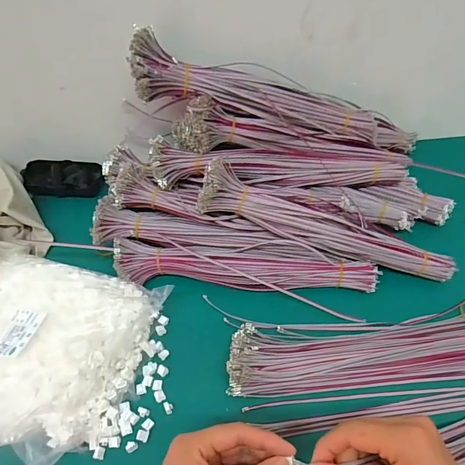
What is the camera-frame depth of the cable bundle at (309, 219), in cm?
43.0
